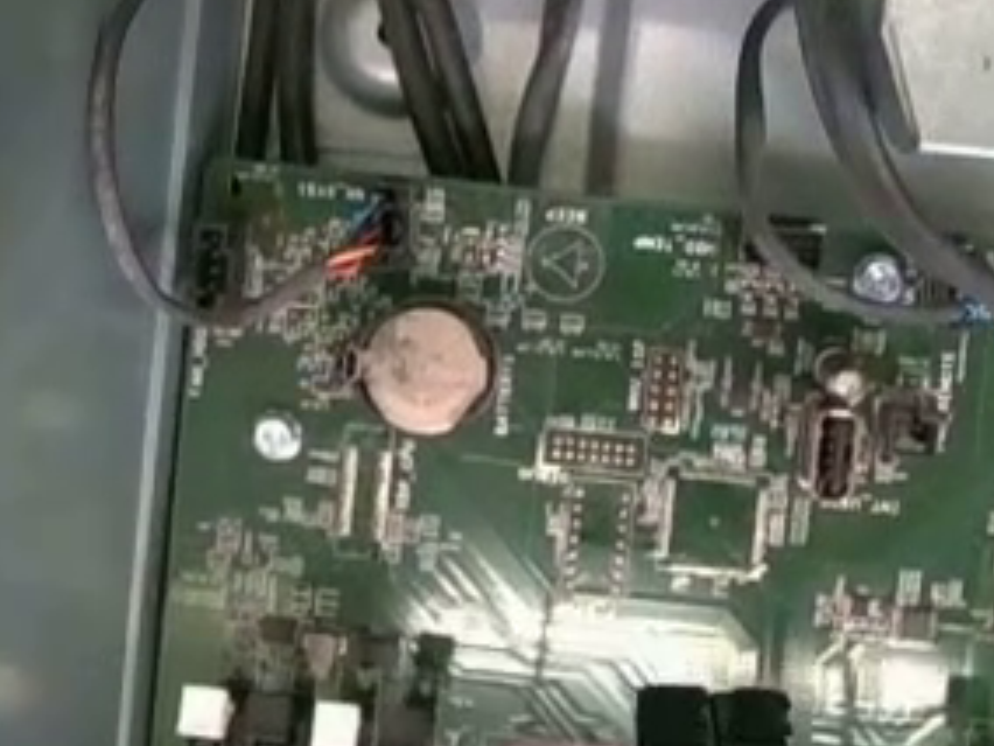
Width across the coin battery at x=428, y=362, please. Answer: The true width of the coin battery at x=428, y=362 is 20 millimetres.
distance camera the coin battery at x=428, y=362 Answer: The coin battery at x=428, y=362 is at a depth of 220 millimetres.
